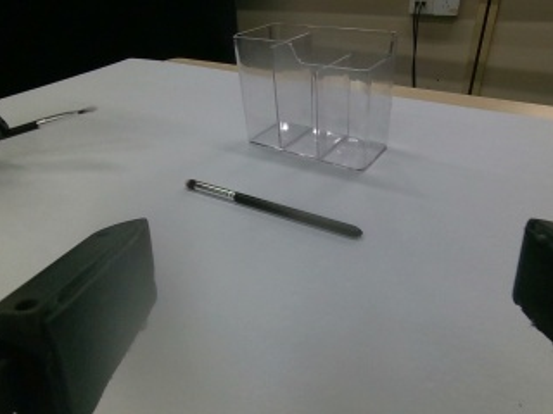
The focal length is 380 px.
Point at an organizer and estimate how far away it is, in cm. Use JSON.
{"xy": [317, 69], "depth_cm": 28.6}
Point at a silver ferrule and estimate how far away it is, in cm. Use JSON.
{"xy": [203, 187], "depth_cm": 30.4}
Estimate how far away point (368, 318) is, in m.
0.199
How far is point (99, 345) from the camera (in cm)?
6.8
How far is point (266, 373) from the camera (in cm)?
17.6
